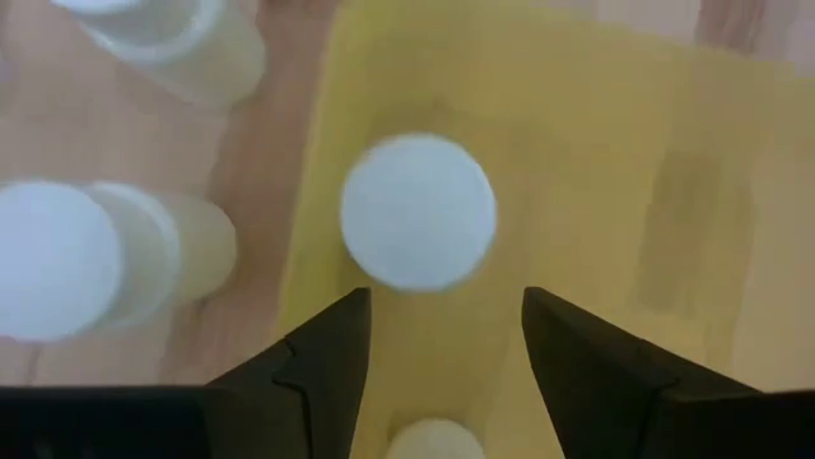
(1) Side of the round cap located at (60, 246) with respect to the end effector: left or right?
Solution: left
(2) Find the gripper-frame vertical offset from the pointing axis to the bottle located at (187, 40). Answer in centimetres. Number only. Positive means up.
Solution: +6.5
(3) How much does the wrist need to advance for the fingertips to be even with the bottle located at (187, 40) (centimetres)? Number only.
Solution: 2.4
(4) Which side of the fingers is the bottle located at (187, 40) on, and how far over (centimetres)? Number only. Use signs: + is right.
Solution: -6.9
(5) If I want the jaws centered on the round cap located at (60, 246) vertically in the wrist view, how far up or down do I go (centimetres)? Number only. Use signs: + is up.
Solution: +2.1
